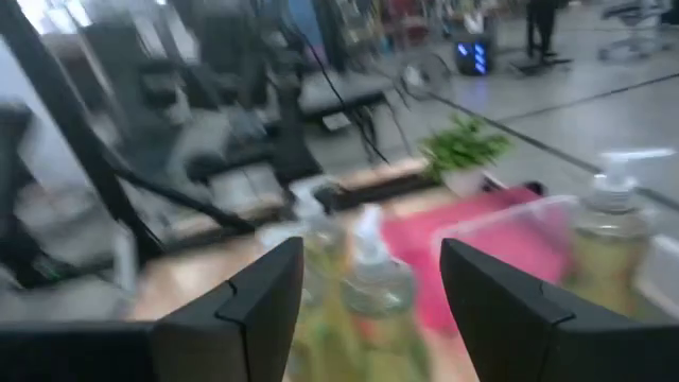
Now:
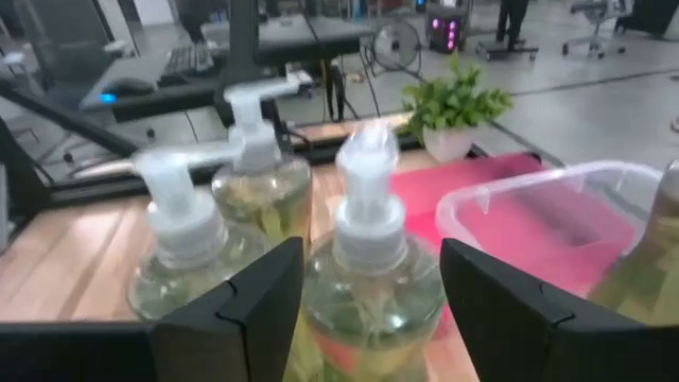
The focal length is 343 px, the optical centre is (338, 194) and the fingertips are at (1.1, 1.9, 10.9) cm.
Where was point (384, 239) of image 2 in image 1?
[379, 264]
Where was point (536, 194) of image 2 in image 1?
[532, 219]
